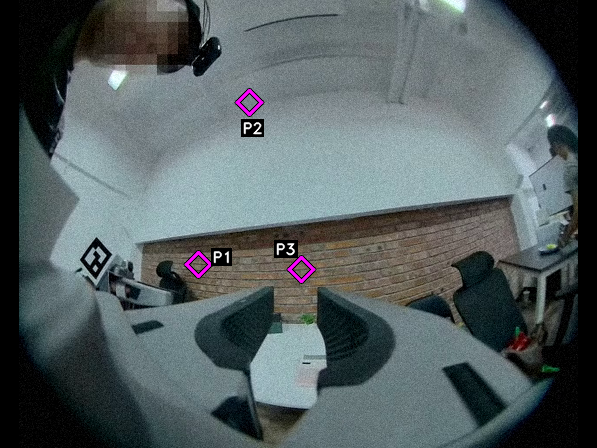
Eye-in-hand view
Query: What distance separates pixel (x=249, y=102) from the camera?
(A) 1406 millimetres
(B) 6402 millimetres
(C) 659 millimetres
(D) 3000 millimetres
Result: (A) 1406 millimetres
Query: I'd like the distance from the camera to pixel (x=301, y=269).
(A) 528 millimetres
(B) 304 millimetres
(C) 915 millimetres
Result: (C) 915 millimetres
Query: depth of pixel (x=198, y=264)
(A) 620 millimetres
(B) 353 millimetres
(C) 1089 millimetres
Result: (C) 1089 millimetres
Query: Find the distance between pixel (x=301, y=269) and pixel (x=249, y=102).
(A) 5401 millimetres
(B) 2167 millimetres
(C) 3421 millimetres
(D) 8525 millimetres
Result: (B) 2167 millimetres
